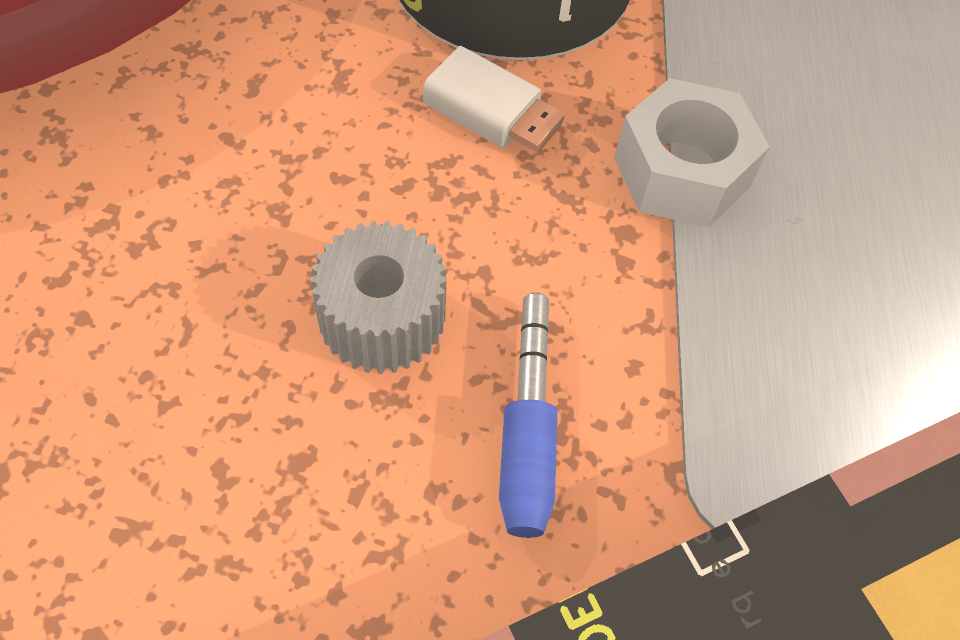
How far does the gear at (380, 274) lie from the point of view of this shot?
225 mm
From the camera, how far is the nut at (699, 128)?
254 mm
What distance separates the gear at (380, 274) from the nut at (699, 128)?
96 mm
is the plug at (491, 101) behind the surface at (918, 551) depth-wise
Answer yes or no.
Yes
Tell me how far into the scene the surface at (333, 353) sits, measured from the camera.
226 mm
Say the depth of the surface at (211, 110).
261 mm
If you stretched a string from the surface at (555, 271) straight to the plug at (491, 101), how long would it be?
51 mm
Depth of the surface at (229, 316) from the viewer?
230 mm
